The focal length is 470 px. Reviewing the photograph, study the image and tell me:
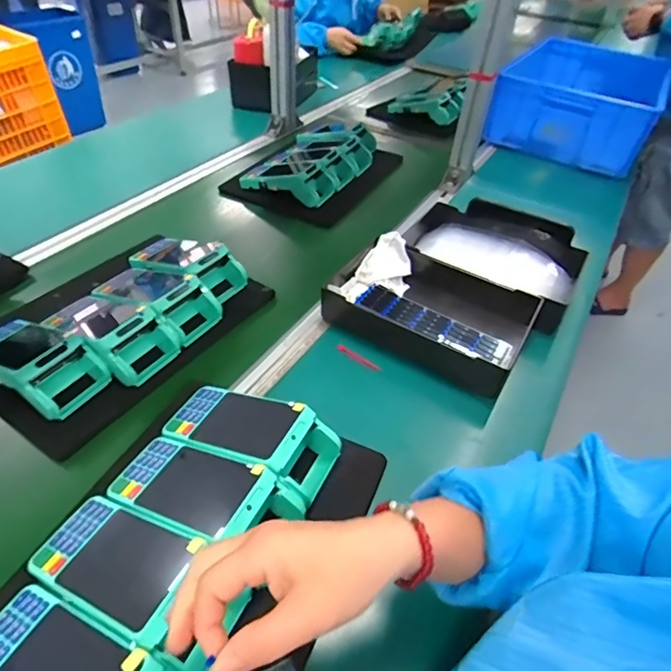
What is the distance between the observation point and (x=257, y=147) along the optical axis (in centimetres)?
112.8

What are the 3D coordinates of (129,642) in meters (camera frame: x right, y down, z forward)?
(-0.137, 0.204, 0.316)

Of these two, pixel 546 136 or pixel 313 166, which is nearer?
pixel 313 166

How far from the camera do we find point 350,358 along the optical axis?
0.603m

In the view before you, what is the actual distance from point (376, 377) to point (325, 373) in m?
0.066

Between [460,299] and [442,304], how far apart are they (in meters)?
0.029

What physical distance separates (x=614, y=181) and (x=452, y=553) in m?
0.989

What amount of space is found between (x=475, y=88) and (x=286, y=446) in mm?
738

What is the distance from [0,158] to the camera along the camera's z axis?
4.679 ft

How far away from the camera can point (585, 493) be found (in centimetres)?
32.4

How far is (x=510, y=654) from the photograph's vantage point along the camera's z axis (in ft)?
0.850

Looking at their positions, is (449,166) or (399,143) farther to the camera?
(399,143)

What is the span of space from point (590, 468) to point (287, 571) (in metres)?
0.223

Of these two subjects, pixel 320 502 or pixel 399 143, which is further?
pixel 399 143

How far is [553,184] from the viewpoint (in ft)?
3.371

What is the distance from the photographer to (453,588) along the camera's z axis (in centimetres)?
31.7

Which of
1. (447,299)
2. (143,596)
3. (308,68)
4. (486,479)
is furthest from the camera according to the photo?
(308,68)

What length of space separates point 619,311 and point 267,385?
1711 mm

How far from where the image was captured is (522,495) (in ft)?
1.027

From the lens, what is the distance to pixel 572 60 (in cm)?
133.5

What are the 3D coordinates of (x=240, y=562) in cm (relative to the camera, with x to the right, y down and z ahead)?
(-5.1, 12.2, 25.5)

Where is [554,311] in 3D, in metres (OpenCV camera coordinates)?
(0.292, -0.033, 0.633)

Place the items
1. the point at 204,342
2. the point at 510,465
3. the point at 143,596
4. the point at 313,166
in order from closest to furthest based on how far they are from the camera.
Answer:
the point at 510,465
the point at 143,596
the point at 204,342
the point at 313,166
